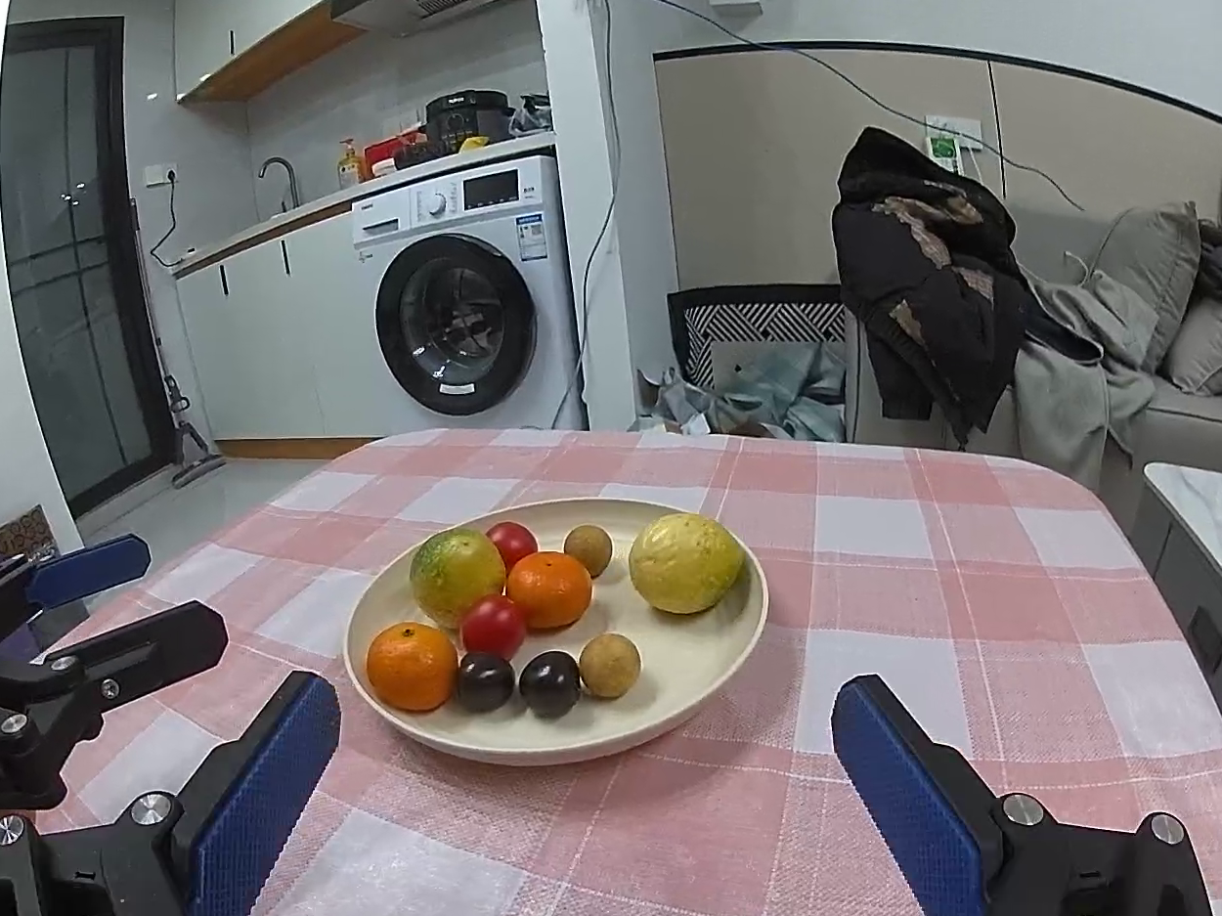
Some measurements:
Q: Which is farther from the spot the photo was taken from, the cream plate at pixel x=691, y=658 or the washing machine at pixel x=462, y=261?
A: I'd go with the washing machine.
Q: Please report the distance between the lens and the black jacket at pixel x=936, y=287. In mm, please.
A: Somewhere near 806 millimetres.
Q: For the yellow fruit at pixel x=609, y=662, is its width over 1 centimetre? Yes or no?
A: Yes
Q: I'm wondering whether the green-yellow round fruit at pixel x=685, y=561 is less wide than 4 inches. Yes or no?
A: Yes
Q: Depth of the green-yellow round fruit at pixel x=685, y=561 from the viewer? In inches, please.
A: Around 10.5 inches.
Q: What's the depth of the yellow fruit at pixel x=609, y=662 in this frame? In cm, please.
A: The depth is 23.4 centimetres.
